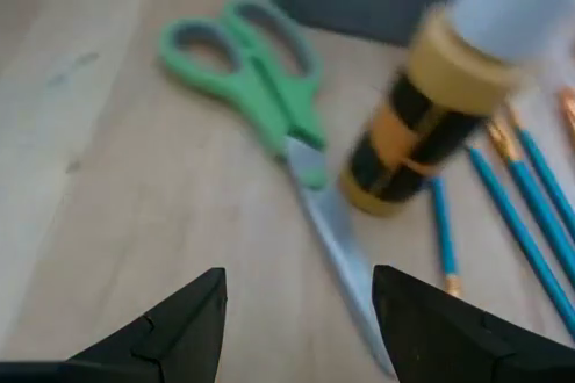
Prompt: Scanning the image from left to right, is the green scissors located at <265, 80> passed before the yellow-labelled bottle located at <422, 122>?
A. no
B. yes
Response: B

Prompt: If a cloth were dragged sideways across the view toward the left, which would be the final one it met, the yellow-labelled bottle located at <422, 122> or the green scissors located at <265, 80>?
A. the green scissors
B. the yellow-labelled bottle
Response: A

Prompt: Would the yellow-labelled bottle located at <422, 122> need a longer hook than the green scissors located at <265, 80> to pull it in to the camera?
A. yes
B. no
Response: B

